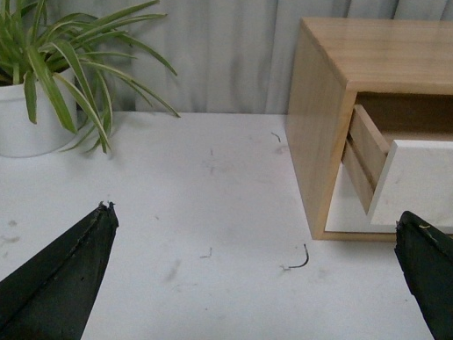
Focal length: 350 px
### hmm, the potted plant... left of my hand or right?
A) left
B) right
A

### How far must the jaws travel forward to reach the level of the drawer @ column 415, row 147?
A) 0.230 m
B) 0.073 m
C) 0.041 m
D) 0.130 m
D

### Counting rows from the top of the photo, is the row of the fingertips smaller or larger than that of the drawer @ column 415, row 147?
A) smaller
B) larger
B

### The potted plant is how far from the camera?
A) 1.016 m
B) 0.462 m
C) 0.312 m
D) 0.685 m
B

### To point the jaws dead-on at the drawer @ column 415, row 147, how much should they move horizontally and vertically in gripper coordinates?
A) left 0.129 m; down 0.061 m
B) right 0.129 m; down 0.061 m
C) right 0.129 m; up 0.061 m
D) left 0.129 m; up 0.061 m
B

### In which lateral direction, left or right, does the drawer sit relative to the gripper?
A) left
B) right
B

